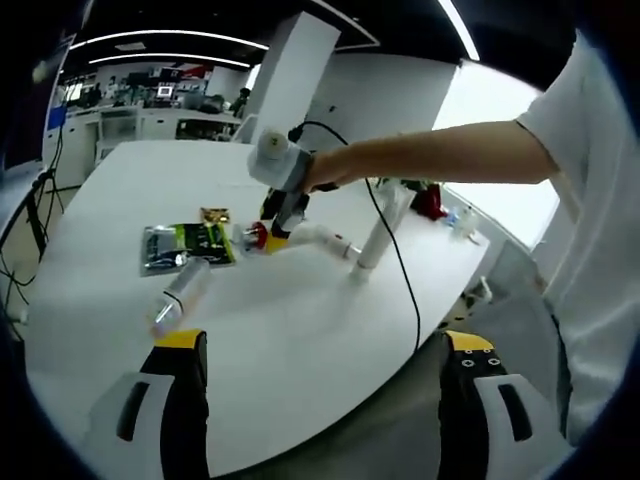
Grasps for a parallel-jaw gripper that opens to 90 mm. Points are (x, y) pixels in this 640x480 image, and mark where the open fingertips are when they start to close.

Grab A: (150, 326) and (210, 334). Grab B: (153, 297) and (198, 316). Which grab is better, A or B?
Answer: B

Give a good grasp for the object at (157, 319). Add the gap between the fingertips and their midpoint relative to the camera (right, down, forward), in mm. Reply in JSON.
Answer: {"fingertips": [[159, 288], [212, 295]], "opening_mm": 77, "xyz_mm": [-182, 68, 228]}

